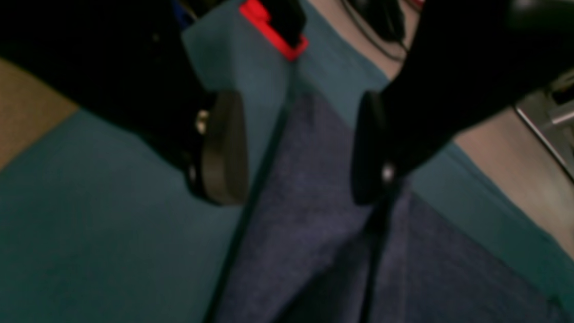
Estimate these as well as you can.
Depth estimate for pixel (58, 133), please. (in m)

0.118 m.

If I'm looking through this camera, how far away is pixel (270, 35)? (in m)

Close to 0.217 m.

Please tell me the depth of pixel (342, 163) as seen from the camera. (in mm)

Roughly 196 mm from the viewpoint.

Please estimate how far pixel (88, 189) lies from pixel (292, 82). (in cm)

Looks like 14.8 cm.

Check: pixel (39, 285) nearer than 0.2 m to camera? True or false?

True.

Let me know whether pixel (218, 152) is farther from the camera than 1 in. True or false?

True.

